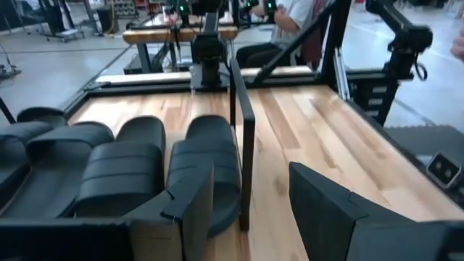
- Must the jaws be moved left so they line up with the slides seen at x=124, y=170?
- yes
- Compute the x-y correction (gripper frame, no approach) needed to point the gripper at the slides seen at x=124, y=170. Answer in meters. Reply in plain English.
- In gripper coordinates, pointing the fingers straight at the slides seen at x=124, y=170 calls for a shift of 0.144 meters left and 0.086 meters down.
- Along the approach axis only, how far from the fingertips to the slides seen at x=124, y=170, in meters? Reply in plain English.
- The fingertips would draw level with the slides seen at x=124, y=170 after a forward move of 0.156 meters.
